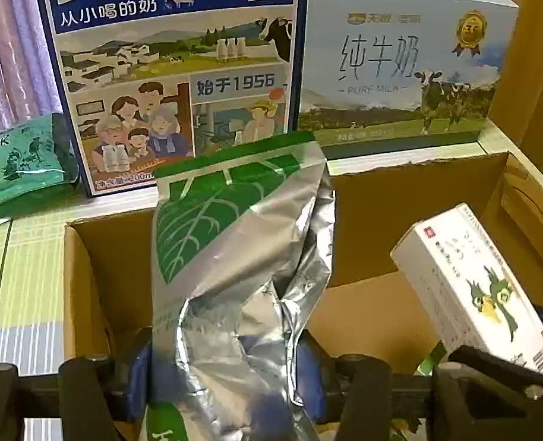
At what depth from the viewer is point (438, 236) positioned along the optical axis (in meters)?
0.183

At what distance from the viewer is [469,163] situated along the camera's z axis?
1.031 ft

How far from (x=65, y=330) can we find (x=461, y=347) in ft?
0.600

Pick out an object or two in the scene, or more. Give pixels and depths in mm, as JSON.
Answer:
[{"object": "crumpled silver-and-green foil pouch", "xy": [242, 267], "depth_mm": 131}, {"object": "open brown cardboard box", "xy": [409, 205], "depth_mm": 328}]

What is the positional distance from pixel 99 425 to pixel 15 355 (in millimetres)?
309

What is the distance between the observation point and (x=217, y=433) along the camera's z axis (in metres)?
0.109

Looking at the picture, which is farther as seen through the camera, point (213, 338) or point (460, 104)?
point (460, 104)

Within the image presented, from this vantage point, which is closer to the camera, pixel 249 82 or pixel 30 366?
pixel 30 366

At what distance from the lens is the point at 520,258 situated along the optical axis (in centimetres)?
32.7

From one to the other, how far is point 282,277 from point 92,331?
13.9 centimetres

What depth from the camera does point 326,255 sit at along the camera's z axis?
147 millimetres

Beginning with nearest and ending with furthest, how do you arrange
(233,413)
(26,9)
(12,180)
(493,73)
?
(233,413), (12,180), (493,73), (26,9)

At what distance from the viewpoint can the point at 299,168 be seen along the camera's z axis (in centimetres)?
15.1

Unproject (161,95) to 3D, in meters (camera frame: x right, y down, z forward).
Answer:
(-0.099, -0.115, 0.386)

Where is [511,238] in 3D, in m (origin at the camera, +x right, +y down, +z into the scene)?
(0.203, 0.014, 0.335)

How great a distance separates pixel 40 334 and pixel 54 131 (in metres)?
0.229

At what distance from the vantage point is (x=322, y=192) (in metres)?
0.150

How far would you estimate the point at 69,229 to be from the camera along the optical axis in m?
0.239
